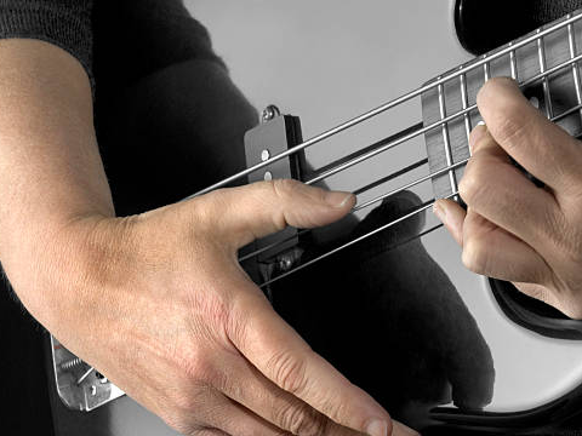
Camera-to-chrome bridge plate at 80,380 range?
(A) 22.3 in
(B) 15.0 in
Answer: (A)
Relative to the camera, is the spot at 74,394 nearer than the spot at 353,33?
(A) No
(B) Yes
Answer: (A)
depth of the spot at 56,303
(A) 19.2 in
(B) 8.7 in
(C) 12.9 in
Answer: (A)
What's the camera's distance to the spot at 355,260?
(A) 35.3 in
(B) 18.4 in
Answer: (B)
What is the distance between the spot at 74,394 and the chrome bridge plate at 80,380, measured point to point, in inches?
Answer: 0.3 in
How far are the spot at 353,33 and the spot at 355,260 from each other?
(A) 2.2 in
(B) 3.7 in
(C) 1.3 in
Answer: (B)
